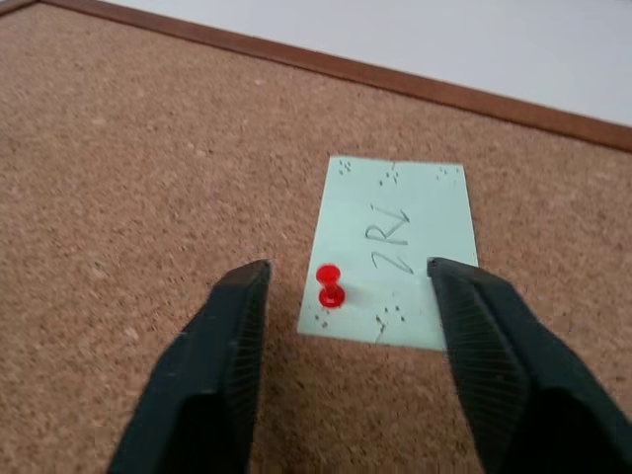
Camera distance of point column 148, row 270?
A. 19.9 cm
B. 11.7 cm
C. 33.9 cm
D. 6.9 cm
B
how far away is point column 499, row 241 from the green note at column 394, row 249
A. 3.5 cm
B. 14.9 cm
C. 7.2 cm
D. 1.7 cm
A
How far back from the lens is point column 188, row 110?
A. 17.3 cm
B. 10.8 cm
A
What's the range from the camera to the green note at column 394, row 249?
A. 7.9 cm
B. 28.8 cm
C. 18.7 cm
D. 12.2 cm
D
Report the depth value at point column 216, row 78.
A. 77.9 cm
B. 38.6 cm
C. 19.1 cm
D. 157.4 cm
C
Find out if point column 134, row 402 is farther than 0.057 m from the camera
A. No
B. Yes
B
